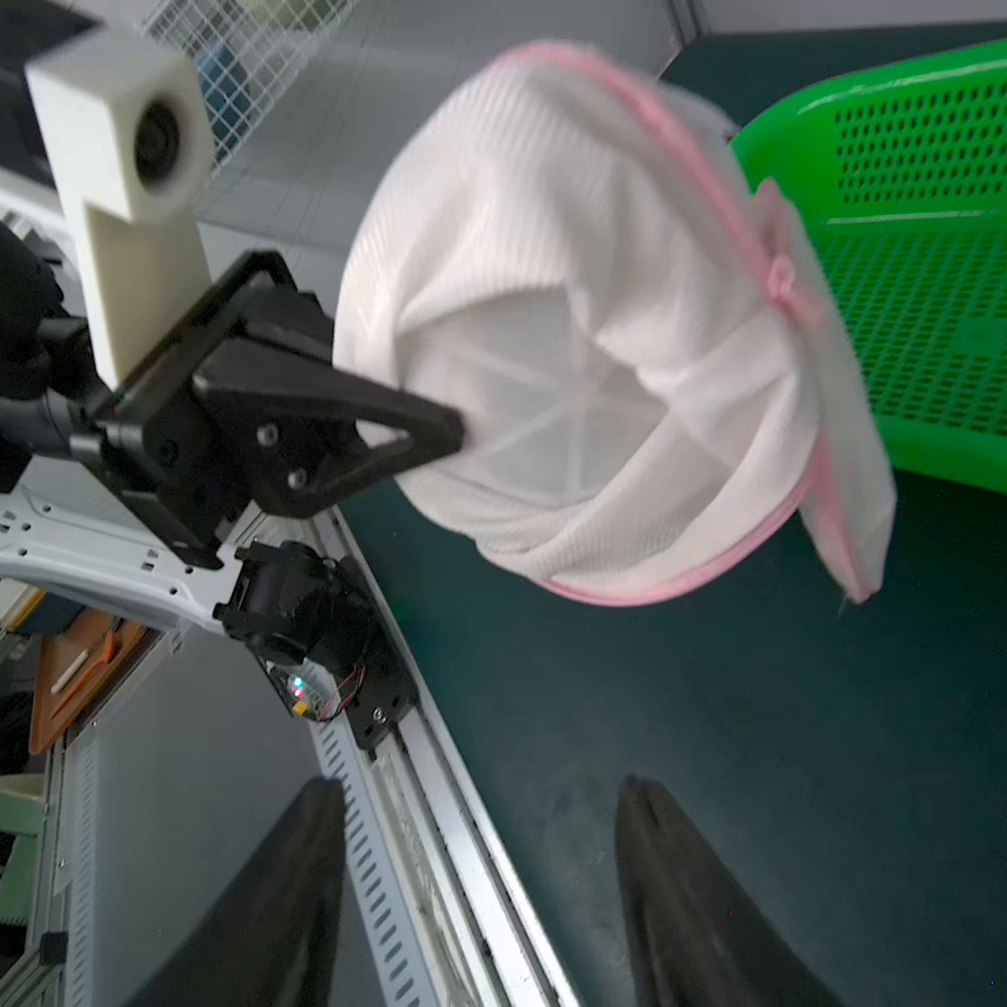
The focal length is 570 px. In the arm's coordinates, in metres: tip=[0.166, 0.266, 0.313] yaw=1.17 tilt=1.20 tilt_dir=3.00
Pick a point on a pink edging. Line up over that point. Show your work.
Pink edging: pixel (778, 280)
Spot straight below the gripper: (790, 914)
Error right in the image ≈ 0.076 m (as if seen from straight overhead; perspective puts the point's pixel left of the landing spot)
Error up in the image ≈ 0.113 m
Image right, in the arm's axes = (cos(yaw), sin(yaw)) = (cos(1.17), sin(1.17)) = (0.390, 0.921)
Image up, in the arm's axes = (-sin(yaw), cos(yaw)) = (-0.921, 0.390)
Move = error right · image right + error up · image up = 0.076 · (0.390, 0.921) + 0.113 · (-0.921, 0.390) = (-0.074, 0.114) m
Target = tip + move = (0.166, 0.266) + (-0.074, 0.114) = (0.092, 0.380) m
Length of the move = √((-0.074)² + 0.114²) = 0.136 m
Lined up already (within 0.02 m)? 0.136 ≥ 0.02, so no
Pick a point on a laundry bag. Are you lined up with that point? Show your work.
Laundry bag: pixel (559, 287)
Spot straight below the gripper: (790, 914)
Error right in the image ≈ 0.030 m (as if seen from straight overhead; perspective puts the point's pixel left of the landing spot)
Error up in the image ≈ 0.104 m
Image right, in the arm's axes = (cos(yaw), sin(yaw)) = (cos(1.17), sin(1.17)) = (0.390, 0.921)
Image up, in the arm's axes = (-sin(yaw), cos(yaw)) = (-0.921, 0.390)
Move = error right · image right + error up · image up = 0.030 · (0.390, 0.921) + 0.104 · (-0.921, 0.390) = (-0.084, 0.068) m
Target = tip + move = (0.166, 0.266) + (-0.084, 0.068) = (0.082, 0.334) m
Length of the move = √((-0.084)² + 0.068²) = 0.108 m
Lined up (within 0.02 m)? 0.108 ≥ 0.02, so no
